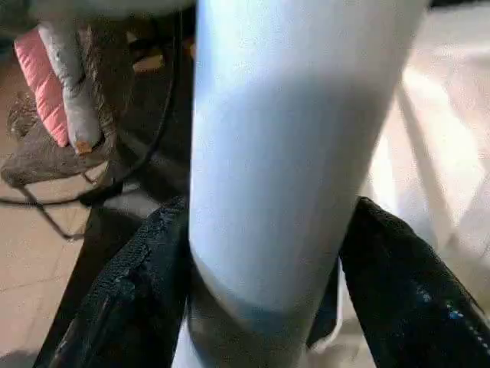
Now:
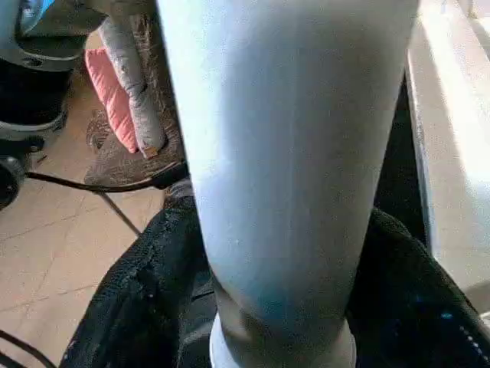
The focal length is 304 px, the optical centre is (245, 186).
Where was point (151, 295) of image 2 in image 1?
on the gripper
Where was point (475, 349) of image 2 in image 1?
on the gripper
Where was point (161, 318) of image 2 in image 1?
on the gripper
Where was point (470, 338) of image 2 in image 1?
on the gripper
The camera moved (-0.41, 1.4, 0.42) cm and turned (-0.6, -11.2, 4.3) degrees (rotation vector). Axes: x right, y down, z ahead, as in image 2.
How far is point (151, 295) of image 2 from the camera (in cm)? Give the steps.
Match in image 1: it moves with the camera, so can't triangulate
Depth by eye ≈ 6.2 cm
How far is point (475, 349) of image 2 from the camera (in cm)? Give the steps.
Match in image 1: it moves with the camera, so can't triangulate
Depth by eye ≈ 5.2 cm
